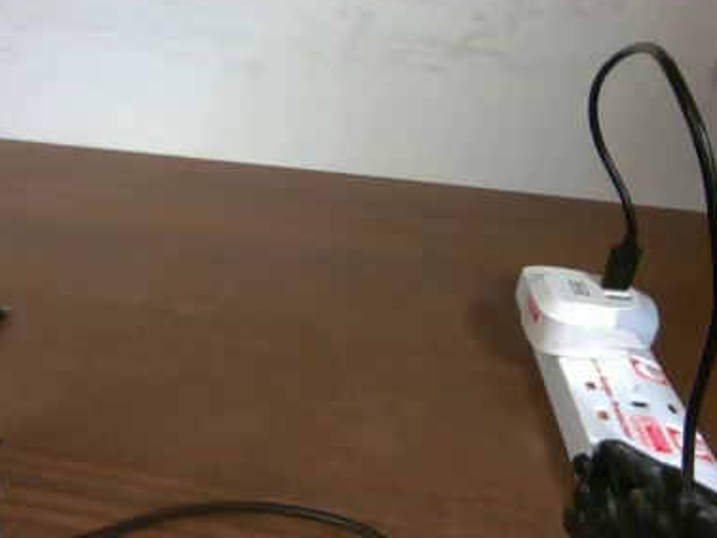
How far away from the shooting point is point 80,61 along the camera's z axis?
1.850ft

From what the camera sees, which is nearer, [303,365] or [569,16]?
[303,365]

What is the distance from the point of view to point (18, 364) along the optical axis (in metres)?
0.34

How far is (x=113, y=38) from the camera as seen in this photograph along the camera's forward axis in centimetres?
55.4

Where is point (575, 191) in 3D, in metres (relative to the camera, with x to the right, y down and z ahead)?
(0.218, -0.080, 0.648)

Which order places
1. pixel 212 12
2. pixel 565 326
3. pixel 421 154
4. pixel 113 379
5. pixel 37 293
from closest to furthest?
pixel 113 379 < pixel 565 326 < pixel 37 293 < pixel 212 12 < pixel 421 154

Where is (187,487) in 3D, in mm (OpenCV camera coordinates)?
(-81, 103, 289)

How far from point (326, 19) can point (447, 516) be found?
43.2 cm

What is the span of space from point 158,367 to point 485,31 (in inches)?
16.37

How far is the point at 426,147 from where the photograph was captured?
0.62 metres

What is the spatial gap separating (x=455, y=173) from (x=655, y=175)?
0.20m

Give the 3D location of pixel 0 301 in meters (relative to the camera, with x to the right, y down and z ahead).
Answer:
(-0.233, 0.022, 0.381)

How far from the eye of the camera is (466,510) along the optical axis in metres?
0.30

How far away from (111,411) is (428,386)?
0.593ft

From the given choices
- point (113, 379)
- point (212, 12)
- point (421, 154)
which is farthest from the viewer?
point (421, 154)

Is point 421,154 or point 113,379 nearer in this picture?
point 113,379

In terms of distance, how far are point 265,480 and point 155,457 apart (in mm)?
56

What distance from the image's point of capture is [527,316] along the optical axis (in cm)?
39.0

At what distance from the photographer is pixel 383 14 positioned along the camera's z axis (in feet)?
1.81

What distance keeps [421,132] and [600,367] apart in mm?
319

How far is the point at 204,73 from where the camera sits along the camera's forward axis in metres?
0.57

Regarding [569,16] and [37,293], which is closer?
[37,293]

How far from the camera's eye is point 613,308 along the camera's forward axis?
365mm
